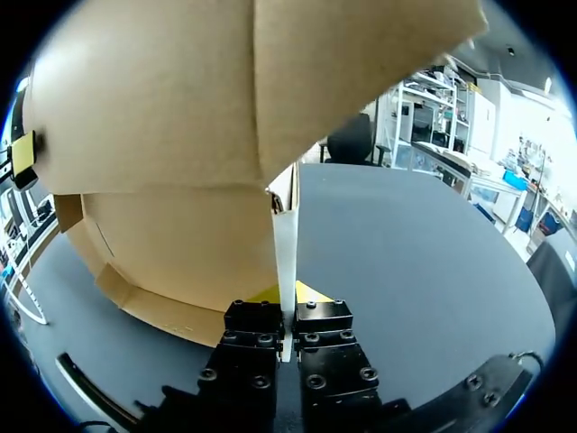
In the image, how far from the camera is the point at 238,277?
12.1 centimetres

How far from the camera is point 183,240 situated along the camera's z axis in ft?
0.359

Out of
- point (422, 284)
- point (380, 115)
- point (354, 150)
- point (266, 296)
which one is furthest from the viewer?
point (380, 115)

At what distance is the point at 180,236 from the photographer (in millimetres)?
108

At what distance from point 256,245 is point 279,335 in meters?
0.052

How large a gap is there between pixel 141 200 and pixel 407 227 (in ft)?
1.066

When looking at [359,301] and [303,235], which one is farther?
[303,235]

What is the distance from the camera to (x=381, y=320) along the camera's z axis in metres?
0.139

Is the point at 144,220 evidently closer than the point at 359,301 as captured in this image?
Yes

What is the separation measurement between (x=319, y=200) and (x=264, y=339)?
292 millimetres

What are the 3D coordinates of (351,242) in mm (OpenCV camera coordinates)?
(79, 33, 237)

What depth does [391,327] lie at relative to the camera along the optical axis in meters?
0.131

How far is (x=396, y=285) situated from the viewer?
0.171 metres

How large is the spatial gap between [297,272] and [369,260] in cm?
8.7

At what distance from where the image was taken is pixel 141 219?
104mm

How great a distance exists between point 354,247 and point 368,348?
131 millimetres

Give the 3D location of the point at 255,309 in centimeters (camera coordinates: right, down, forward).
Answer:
(-1.6, 4.2, 7.7)

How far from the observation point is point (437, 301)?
5.60 inches

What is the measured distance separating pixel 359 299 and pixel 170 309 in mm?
186

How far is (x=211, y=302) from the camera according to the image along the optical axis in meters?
0.144

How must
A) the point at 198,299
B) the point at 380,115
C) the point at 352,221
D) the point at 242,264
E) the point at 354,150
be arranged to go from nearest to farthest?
the point at 242,264 < the point at 198,299 < the point at 352,221 < the point at 354,150 < the point at 380,115

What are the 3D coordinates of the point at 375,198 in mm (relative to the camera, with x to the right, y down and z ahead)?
(164, -35, 341)

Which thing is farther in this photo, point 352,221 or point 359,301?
point 352,221
